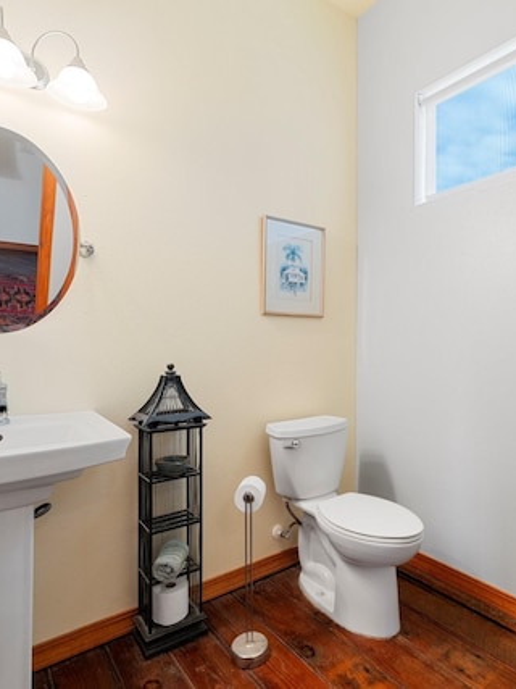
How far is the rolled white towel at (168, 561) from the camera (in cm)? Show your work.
Edges: (170, 539), (170, 582)
True span ≈ 15.6 cm
Span in the image = 582 - 539 = 43 px
Focal length ≈ 430 px
Distance = focal length × true span / span in the image = 430 × 15.6 / 43 = 156.0 cm
